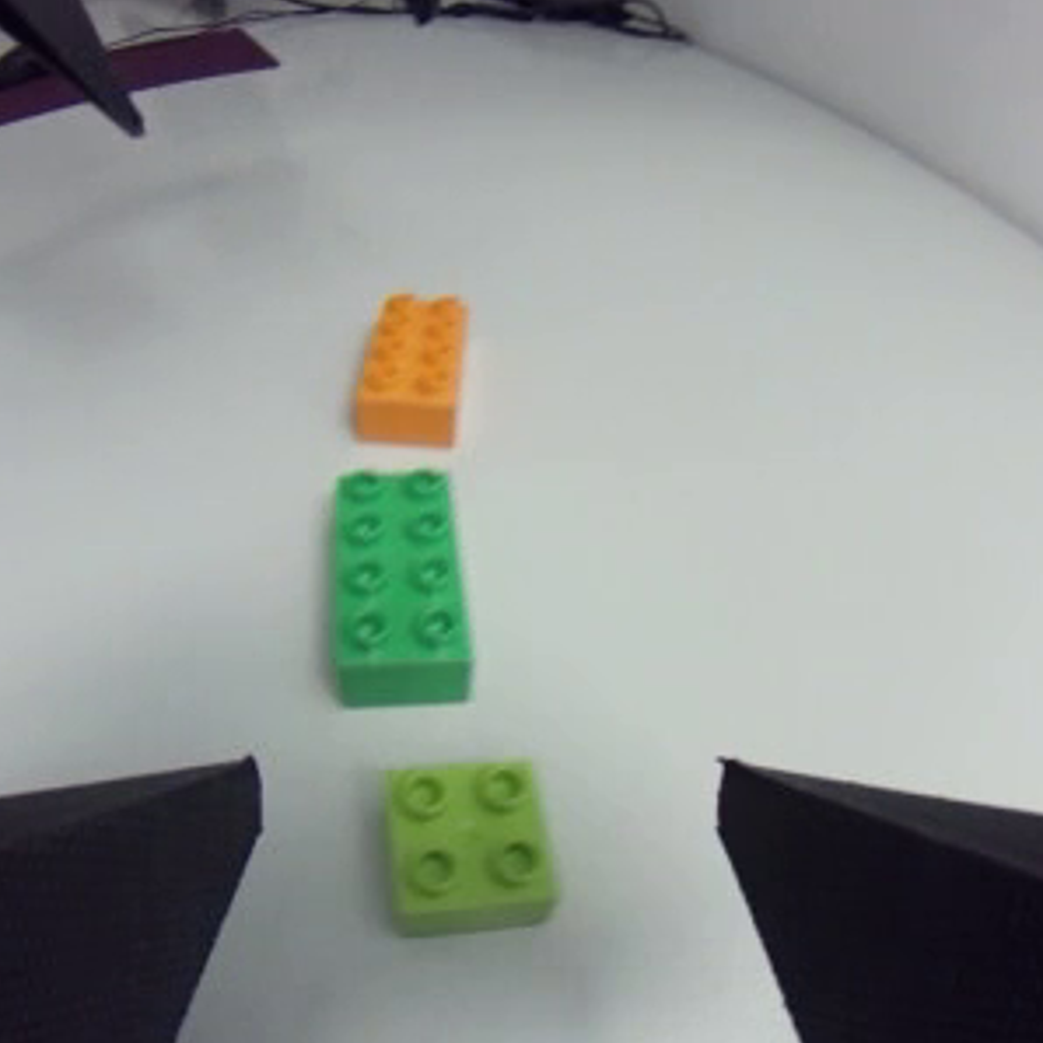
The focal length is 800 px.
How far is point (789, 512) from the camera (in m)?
0.251
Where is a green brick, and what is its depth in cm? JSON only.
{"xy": [393, 586], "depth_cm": 19.2}
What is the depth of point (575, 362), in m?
0.295
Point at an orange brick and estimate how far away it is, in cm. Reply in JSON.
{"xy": [407, 369], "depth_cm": 25.1}
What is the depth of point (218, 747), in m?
0.179
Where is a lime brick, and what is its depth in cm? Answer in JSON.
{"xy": [474, 845], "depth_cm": 15.2}
